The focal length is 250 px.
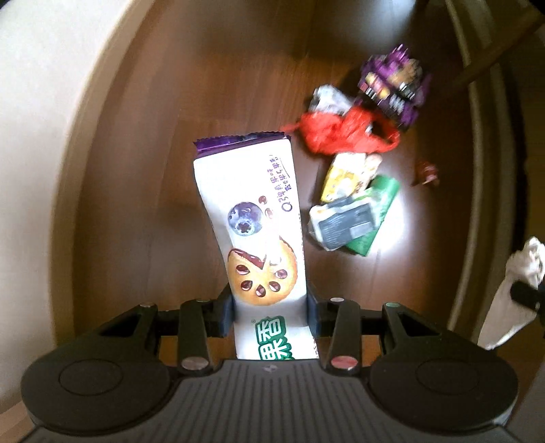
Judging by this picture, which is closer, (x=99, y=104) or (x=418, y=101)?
(x=418, y=101)

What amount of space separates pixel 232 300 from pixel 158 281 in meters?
0.398

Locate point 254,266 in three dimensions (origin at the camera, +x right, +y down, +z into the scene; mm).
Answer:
(-6, 17, 107)

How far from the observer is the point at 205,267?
44.6 cm

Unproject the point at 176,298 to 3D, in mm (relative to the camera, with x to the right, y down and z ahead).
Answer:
(-179, 137, 450)

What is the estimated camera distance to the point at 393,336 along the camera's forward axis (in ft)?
0.224

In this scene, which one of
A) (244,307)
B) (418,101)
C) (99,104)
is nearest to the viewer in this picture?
(244,307)

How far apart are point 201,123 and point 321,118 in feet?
0.720

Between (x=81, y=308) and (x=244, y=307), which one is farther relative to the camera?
(x=81, y=308)

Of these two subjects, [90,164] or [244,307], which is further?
[90,164]

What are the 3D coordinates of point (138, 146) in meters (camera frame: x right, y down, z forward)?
(-0.261, -0.159, 0.440)

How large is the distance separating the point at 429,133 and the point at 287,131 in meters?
0.290

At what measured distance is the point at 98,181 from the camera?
0.446 m

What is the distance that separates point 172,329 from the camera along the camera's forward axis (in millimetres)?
87

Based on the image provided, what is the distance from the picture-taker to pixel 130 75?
0.433 metres

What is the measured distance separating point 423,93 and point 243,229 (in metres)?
0.466

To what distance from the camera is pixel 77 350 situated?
53mm

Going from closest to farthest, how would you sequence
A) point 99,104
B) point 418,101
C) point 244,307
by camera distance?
point 244,307 < point 418,101 < point 99,104

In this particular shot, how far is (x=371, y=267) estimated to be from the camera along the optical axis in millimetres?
434

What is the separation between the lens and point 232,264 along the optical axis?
0.353ft

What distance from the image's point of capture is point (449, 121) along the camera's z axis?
0.410 metres

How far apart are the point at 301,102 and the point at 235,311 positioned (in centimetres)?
41.8

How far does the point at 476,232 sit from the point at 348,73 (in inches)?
16.70
